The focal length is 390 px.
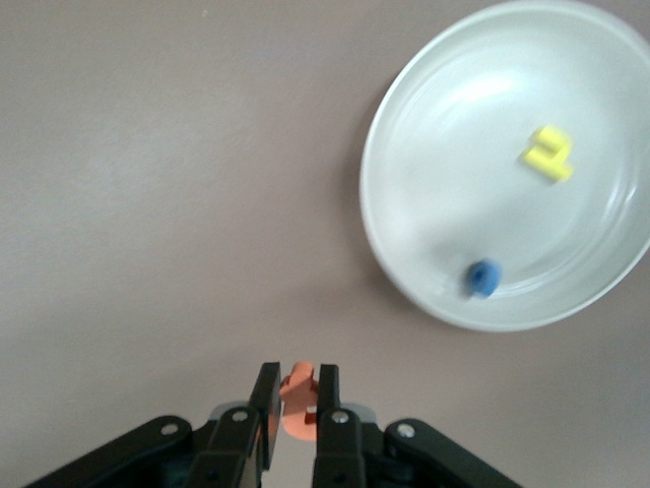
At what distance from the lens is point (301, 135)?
0.256 meters

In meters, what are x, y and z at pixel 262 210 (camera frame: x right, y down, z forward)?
(-0.044, -0.024, 0.267)

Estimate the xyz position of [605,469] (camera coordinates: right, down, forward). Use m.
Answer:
(0.228, 0.183, 0.320)

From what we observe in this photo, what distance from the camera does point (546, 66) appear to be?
0.792ft

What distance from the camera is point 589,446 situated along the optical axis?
12.42 inches

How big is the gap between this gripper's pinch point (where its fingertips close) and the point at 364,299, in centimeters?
12.7

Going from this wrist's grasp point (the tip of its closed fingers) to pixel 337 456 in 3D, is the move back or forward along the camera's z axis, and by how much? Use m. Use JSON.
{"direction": "back", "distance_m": 0.072}

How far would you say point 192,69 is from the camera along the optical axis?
245mm

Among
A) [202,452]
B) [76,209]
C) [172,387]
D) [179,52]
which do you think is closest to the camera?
[202,452]

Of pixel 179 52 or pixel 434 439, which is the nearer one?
pixel 434 439

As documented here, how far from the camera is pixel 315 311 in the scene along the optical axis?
285 mm

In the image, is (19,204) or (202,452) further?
(19,204)

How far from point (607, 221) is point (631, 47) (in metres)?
0.106

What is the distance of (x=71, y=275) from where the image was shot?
0.275 metres

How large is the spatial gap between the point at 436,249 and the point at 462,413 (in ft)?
0.454

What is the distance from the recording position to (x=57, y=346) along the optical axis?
0.287 meters

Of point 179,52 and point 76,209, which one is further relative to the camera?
point 76,209

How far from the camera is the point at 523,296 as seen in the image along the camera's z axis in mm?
274

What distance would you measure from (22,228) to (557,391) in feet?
1.343

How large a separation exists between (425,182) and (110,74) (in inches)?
8.35

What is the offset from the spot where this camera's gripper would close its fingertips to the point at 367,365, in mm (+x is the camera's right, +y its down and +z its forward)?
(41, 31, 132)

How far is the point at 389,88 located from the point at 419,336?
174mm

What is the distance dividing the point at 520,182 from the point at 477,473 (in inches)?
8.50

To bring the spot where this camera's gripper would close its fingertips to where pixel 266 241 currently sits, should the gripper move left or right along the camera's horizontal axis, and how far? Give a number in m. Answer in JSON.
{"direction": "left", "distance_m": 0.031}

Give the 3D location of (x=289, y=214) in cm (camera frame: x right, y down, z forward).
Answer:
(-2.6, -2.2, 26.8)

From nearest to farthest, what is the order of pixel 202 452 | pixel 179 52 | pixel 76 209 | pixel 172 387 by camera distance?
pixel 202 452
pixel 179 52
pixel 76 209
pixel 172 387

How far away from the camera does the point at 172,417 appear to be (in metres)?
0.113
